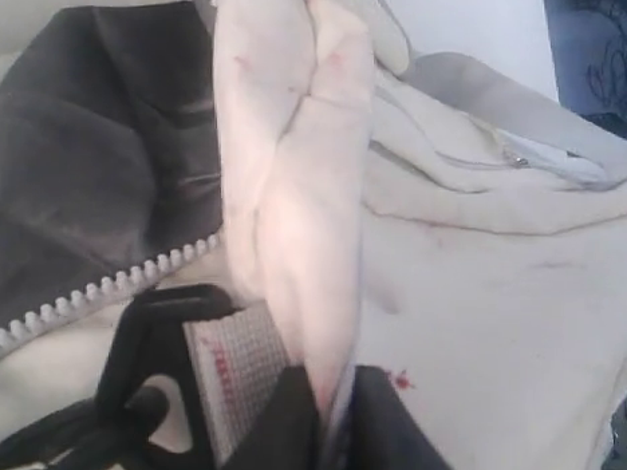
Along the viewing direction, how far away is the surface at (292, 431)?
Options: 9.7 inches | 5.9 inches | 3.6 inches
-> 3.6 inches
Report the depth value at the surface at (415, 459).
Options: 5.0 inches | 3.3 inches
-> 3.3 inches
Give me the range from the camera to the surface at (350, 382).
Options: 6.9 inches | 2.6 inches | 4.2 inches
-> 4.2 inches
